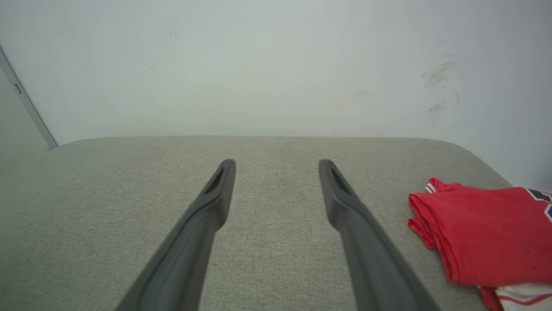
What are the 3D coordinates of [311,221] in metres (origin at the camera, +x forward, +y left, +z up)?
(0.281, -0.049, -0.091)

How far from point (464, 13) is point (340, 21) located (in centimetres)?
29.3

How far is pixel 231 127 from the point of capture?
73.0 cm

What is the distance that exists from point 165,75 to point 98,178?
409mm

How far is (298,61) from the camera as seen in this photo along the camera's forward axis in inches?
23.48

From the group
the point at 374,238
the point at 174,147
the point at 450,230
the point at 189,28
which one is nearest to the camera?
the point at 374,238

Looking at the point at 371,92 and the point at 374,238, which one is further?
the point at 371,92

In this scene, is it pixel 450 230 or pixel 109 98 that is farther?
pixel 109 98

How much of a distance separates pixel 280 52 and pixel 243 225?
19.48 inches

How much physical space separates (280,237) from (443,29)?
2.067 feet

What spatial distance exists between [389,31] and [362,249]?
0.633 m

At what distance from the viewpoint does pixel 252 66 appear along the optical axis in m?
0.622

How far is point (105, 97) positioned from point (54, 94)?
0.253m

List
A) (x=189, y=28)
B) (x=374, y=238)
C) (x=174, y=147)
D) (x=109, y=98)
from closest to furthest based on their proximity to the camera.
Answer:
1. (x=374, y=238)
2. (x=174, y=147)
3. (x=189, y=28)
4. (x=109, y=98)

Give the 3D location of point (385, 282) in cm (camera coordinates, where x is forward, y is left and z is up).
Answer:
(5.6, -3.0, -3.5)

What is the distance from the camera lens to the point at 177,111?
735 mm

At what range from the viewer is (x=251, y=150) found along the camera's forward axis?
18.24 inches

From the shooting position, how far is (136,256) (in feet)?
0.831

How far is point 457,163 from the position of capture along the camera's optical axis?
390 millimetres

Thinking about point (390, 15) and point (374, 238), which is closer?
point (374, 238)

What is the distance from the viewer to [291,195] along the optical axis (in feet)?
1.067

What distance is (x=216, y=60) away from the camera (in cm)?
62.9

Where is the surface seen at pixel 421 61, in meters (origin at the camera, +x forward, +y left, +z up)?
(0.545, -0.387, 0.244)
